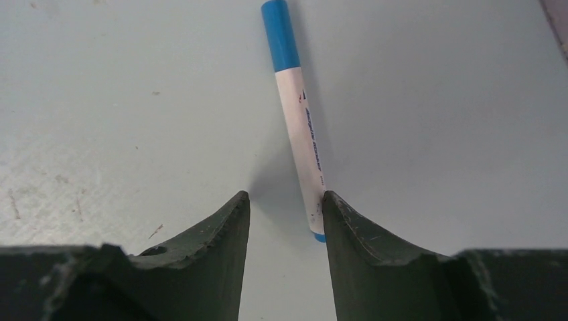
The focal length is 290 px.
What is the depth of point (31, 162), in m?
0.134
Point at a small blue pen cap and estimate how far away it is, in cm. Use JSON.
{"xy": [274, 30], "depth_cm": 12.9}
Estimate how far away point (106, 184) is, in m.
0.141
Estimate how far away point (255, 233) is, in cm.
15.8
